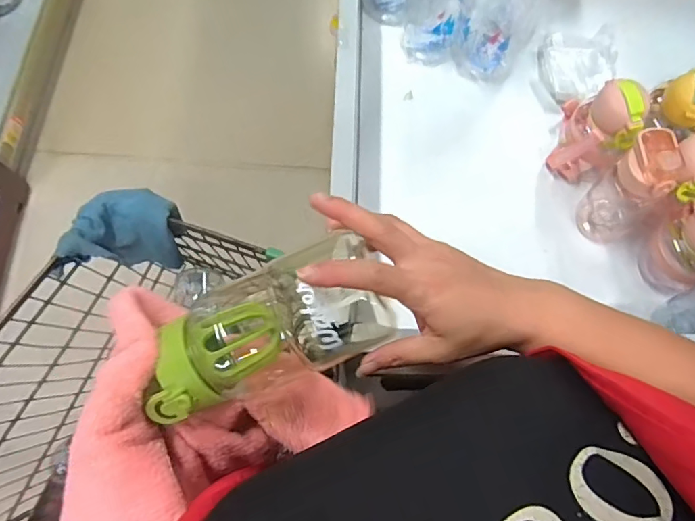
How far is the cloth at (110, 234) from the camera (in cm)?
72.9
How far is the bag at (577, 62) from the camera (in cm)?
87.3
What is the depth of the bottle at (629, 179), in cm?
71.1
